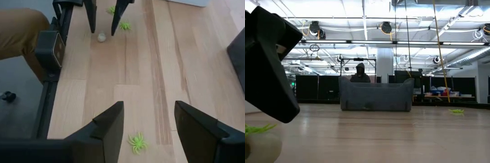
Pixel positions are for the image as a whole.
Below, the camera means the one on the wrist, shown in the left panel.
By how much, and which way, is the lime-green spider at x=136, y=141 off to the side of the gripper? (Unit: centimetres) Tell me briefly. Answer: Should be 0.3 cm left.
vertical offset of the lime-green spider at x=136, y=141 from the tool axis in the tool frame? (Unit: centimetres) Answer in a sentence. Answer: I'd say 12.5 cm down.
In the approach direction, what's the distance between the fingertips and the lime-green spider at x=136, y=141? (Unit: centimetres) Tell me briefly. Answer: Around 10.8 cm to go.
